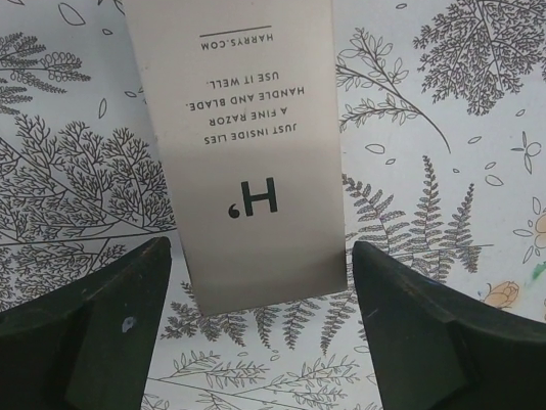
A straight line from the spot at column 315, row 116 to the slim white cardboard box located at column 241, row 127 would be 22 mm long.
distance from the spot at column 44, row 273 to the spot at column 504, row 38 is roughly 210 mm
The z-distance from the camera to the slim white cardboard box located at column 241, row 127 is 118 mm.
